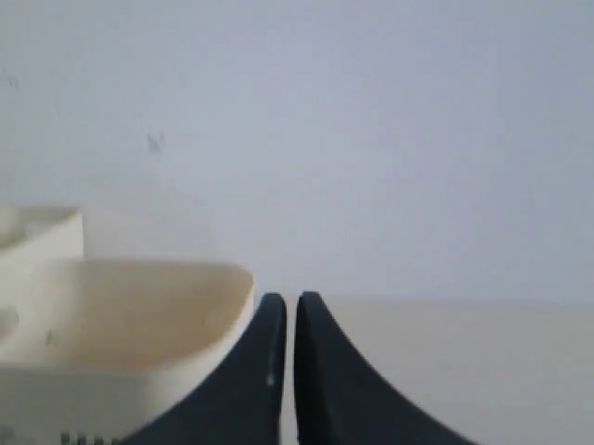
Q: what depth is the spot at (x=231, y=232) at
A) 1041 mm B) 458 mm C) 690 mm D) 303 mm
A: C
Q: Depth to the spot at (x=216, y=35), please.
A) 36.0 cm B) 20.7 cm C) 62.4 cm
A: C
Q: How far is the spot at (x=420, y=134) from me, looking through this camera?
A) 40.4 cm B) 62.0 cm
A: B
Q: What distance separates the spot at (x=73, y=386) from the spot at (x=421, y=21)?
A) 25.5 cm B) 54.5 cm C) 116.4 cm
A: B
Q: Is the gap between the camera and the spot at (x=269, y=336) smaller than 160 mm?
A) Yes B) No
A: A
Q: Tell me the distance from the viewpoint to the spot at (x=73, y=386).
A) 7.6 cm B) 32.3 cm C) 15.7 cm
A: B
